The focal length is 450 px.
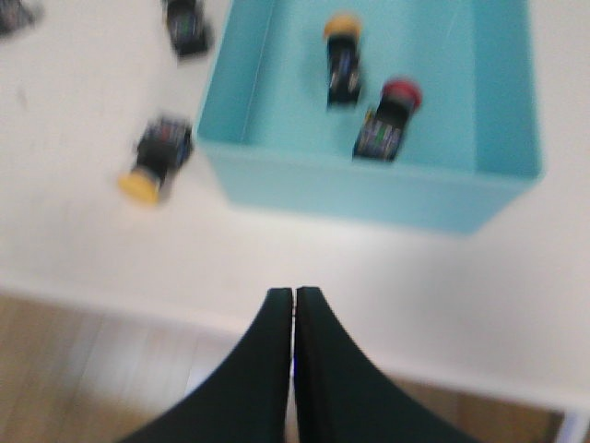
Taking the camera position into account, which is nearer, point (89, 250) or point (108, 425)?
point (89, 250)

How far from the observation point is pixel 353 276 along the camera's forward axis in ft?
1.22

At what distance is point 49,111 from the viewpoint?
452 millimetres

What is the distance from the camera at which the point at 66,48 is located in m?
0.49

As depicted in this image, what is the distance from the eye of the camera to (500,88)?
38.2cm

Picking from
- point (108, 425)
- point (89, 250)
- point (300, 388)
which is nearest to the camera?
point (300, 388)

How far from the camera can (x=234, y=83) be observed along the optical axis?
0.39 meters

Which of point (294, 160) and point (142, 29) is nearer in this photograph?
point (294, 160)

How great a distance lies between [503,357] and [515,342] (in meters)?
0.02

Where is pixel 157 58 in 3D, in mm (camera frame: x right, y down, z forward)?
(-142, -160, 481)

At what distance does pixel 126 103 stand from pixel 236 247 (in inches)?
7.66

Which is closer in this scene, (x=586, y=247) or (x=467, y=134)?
(x=586, y=247)

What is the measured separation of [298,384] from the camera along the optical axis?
0.10 m

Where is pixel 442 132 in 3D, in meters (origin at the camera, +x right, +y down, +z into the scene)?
(0.141, -0.073, 0.427)

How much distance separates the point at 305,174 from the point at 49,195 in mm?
243

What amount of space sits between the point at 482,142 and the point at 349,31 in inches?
6.48

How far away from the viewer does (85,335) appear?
1105 millimetres

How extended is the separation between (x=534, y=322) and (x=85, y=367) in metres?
1.02

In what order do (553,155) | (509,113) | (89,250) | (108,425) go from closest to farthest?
(509,113), (89,250), (553,155), (108,425)

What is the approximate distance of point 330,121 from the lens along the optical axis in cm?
44.0

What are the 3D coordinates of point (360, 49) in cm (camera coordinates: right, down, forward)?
(7.2, -16.9, 47.9)

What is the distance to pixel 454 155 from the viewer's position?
0.41 meters

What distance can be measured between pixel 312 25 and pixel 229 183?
0.785ft
